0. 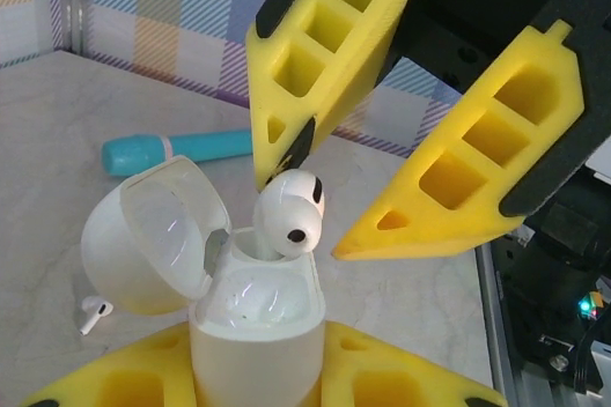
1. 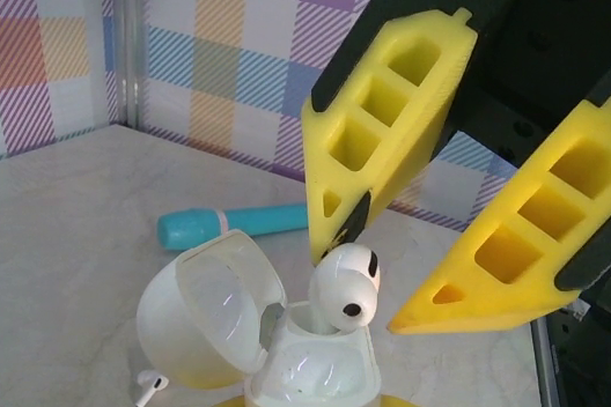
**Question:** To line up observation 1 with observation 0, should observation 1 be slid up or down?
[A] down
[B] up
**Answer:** B

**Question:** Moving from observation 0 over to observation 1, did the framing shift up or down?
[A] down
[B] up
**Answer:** B

